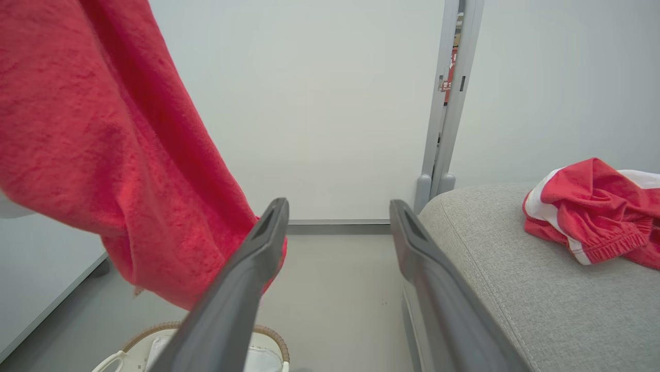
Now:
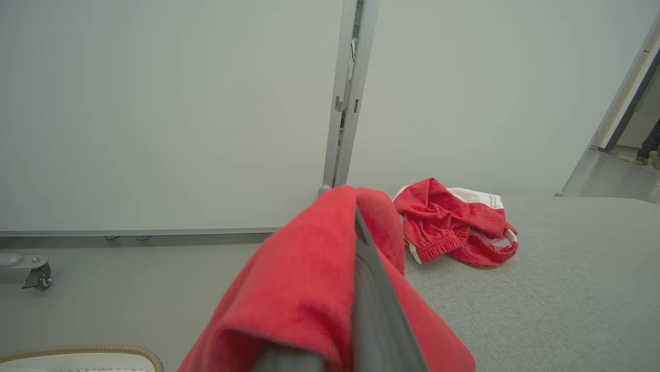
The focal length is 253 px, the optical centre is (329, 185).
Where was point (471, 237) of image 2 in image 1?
[654, 233]
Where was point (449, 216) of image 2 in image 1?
[625, 205]
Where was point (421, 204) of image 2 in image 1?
[583, 190]
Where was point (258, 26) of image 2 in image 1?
[355, 12]
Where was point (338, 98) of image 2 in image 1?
[441, 77]
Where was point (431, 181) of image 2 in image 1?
[595, 161]
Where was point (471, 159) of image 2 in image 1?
[612, 136]
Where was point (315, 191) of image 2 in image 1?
[412, 181]
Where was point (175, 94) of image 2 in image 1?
[279, 93]
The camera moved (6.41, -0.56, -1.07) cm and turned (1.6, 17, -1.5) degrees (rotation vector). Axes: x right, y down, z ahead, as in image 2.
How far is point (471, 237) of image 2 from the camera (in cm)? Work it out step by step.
Same point in image 1: (654, 233)
Lens distortion: too large to triangulate
Depth: about 35.4 cm
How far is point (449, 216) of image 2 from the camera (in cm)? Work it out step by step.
Same point in image 1: (625, 205)
Lens distortion: too large to triangulate
Depth: about 35.1 cm
